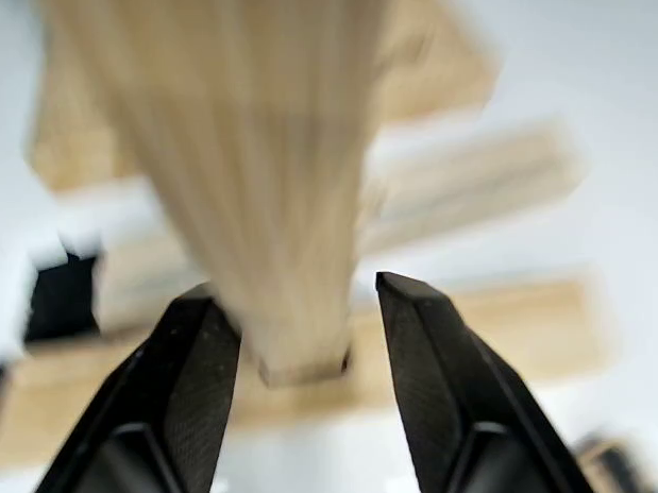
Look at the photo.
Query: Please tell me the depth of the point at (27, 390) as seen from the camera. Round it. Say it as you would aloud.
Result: Eleven centimetres
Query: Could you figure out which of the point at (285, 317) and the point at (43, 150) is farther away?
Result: The point at (43, 150)
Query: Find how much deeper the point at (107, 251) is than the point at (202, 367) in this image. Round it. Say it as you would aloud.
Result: Nine centimetres
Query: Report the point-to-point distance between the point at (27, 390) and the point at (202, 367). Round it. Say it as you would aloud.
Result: Ten centimetres
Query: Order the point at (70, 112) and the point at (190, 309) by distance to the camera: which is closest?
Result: The point at (190, 309)
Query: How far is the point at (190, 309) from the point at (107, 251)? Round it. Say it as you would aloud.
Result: Eleven centimetres
